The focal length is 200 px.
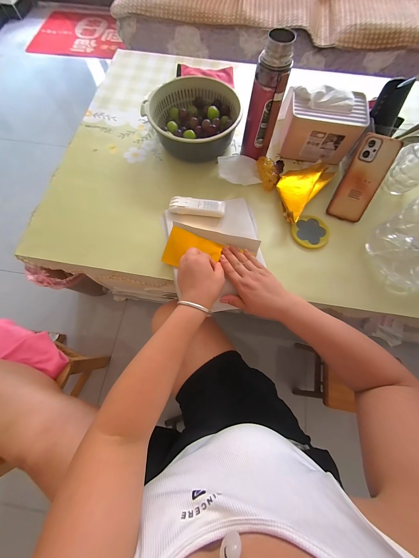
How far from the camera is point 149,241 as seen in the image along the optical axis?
0.485 metres

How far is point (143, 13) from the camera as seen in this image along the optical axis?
2.925 ft

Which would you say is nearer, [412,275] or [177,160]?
[412,275]

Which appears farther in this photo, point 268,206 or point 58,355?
point 58,355

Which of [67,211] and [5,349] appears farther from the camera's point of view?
[5,349]

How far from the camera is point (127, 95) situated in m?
0.599

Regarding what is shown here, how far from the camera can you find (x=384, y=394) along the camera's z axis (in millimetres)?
291

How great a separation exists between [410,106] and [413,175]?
443 millimetres

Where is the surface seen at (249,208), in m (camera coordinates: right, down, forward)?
(0.094, -0.166, 0.474)

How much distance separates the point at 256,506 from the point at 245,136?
0.651 metres

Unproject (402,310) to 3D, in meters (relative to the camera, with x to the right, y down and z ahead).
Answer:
(0.393, 0.063, 0.409)

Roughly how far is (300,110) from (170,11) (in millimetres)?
975

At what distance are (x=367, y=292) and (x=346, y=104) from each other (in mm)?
424

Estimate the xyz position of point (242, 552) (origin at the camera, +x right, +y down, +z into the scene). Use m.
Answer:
(0.029, 0.244, 0.180)

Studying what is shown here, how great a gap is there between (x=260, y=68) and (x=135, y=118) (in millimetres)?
375

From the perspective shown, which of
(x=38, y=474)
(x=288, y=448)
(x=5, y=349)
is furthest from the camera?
(x=5, y=349)

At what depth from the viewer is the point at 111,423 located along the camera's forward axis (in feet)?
0.822

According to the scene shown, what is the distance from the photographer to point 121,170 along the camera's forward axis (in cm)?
51.5

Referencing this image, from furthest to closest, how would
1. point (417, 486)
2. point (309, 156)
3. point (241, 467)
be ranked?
point (309, 156) > point (241, 467) > point (417, 486)

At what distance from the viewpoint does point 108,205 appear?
1.632ft

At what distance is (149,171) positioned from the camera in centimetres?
52.1

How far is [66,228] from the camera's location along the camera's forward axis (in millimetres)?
467

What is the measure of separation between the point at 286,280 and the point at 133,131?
0.575 metres
